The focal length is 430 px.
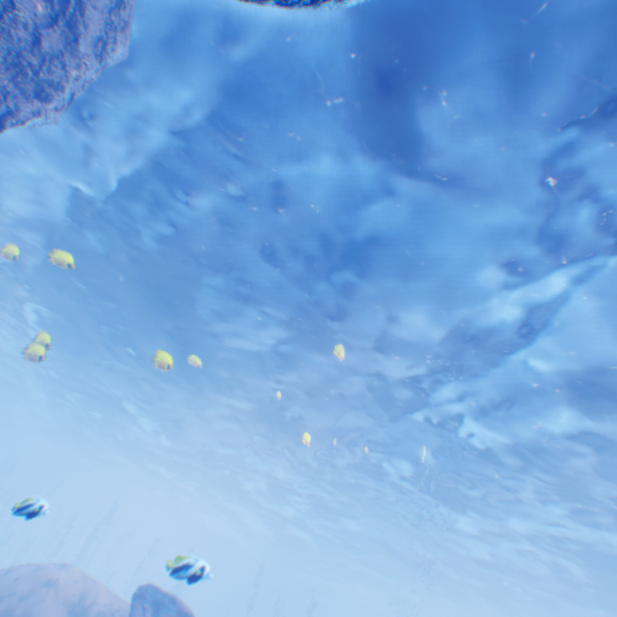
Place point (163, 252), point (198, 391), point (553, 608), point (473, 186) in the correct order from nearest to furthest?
point (473, 186) → point (163, 252) → point (198, 391) → point (553, 608)

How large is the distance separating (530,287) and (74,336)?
23442 millimetres

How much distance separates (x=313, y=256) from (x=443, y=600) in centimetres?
4615

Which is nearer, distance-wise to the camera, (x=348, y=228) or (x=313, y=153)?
(x=313, y=153)

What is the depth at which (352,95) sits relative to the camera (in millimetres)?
8816

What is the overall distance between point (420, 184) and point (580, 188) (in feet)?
10.1

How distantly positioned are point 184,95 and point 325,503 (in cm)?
2949

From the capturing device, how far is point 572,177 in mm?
8422

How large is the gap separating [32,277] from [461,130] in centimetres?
2019

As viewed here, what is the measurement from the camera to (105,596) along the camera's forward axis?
11169mm

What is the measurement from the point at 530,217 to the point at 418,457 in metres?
14.0

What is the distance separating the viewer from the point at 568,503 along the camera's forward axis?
714 inches

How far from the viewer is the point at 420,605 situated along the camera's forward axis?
50212mm

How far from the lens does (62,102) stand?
8238mm

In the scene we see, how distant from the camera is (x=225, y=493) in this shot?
1643 inches

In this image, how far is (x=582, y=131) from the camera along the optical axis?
7.81 m

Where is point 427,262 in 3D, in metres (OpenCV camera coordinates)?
(3.10, -1.15, 11.24)

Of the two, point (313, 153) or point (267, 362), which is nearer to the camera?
point (313, 153)

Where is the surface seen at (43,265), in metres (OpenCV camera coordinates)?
(-11.82, -1.86, 19.19)

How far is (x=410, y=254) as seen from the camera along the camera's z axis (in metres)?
11.3

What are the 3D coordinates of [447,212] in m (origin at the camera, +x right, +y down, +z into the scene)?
(3.19, -2.18, 9.95)

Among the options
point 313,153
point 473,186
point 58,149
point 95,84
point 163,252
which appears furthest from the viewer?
point 163,252
